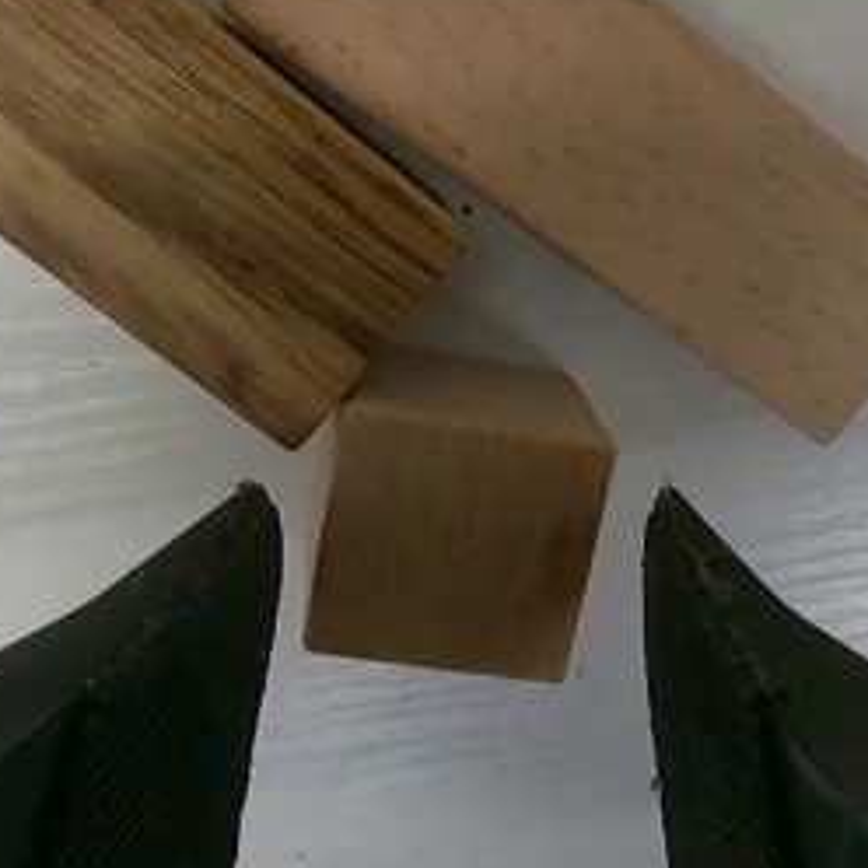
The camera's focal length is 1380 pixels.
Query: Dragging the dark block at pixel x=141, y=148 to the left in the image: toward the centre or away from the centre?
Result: away from the centre
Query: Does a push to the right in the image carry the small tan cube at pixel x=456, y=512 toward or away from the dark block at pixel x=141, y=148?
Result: away from
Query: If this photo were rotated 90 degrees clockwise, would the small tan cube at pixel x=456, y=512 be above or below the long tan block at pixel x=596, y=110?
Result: above
